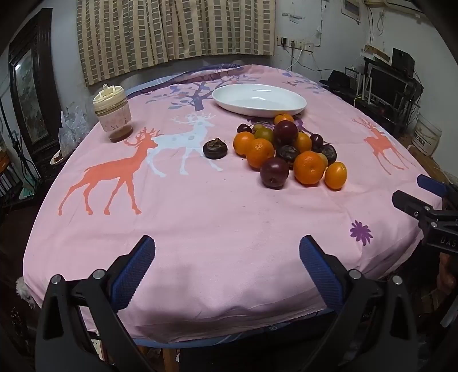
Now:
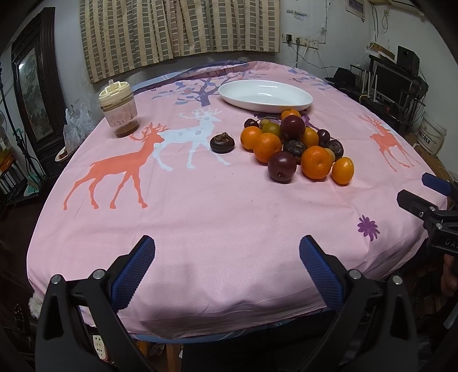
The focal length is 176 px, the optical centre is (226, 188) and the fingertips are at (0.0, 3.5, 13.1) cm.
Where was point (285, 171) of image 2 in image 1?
[277, 177]
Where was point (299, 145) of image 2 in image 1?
[292, 150]
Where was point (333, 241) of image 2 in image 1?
[327, 245]
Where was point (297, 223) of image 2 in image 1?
[289, 229]
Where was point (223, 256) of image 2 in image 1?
[215, 263]
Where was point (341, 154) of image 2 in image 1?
[334, 159]
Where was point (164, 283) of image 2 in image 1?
[159, 288]
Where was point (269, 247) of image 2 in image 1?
[260, 253]
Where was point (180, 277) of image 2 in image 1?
[174, 283]
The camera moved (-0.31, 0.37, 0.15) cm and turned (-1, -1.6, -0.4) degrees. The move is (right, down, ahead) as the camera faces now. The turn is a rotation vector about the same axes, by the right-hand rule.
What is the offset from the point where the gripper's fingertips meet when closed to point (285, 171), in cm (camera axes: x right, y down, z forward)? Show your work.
Match in image 1: (277, 177)
Lens distortion: small
Without the rotation = (277, 177) rotated by (1, 1.6, 0.4) degrees = (283, 174)
Shift in y = 174 − 171 = 3 px, too small to triangulate
Estimated depth ≈ 21.0 cm
Right of the camera ≈ 7.3 cm
Down from the camera ≈ -2.1 cm
Offset = (right, down, depth) − fingertips = (7.3, -2.1, 21.0) − (0.0, 3.5, 13.1) = (7.3, -5.6, 7.9) cm
Would the fingertips close on that exact spot? no
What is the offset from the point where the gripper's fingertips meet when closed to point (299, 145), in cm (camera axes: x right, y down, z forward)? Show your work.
Match in image 1: (292, 150)
Lens distortion: small
Without the rotation = (292, 150) rotated by (1, 1.6, 0.4) degrees = (298, 147)
Shift in y = 147 − 145 = 2 px, too small to triangulate
Estimated depth ≈ 24.8 cm
Right of the camera ≈ 11.1 cm
Down from the camera ≈ -6.5 cm
Offset = (right, down, depth) − fingertips = (11.1, -6.5, 24.8) − (0.0, 3.5, 13.1) = (11.1, -10.0, 11.7) cm
Would the fingertips close on that exact spot? no
